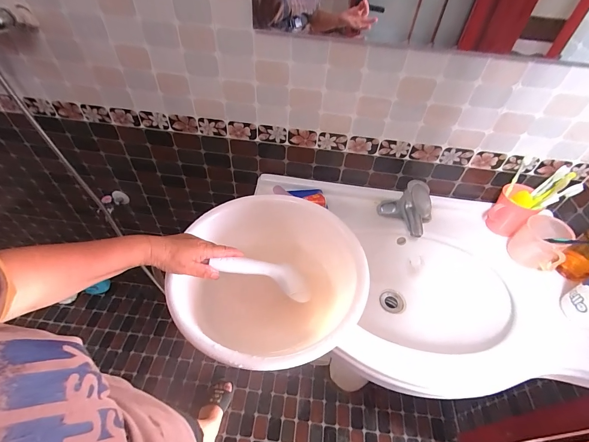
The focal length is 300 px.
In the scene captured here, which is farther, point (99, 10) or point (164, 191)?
point (164, 191)

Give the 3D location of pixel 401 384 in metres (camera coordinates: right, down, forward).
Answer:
(0.182, 0.278, 0.507)

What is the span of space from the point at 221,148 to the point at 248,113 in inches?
5.51

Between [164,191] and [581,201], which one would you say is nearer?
[581,201]

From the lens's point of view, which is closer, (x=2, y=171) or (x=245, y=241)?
(x=245, y=241)

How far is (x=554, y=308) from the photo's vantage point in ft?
2.083

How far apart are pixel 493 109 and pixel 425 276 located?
0.417m

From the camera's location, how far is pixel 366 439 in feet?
3.484

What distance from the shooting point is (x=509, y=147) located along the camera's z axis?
677 mm

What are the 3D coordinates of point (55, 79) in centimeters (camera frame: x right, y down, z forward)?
(-56.9, -33.8, 70.9)

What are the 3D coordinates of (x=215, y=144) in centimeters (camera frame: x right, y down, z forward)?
(-20.9, -20.4, 78.8)

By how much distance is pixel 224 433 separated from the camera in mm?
1067

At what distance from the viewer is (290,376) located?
1220 millimetres

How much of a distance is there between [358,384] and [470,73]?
1118mm

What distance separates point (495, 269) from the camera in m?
0.724

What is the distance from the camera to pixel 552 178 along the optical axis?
665mm

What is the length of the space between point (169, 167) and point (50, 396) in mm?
750

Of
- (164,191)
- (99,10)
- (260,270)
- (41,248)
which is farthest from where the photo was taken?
(164,191)

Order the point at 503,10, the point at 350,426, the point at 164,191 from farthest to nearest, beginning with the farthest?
1. the point at 503,10
2. the point at 350,426
3. the point at 164,191

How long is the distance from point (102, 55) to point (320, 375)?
4.097 ft

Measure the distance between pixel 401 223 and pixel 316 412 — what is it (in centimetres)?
82.0

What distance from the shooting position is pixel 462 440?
104.6 cm

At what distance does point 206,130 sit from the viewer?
761mm
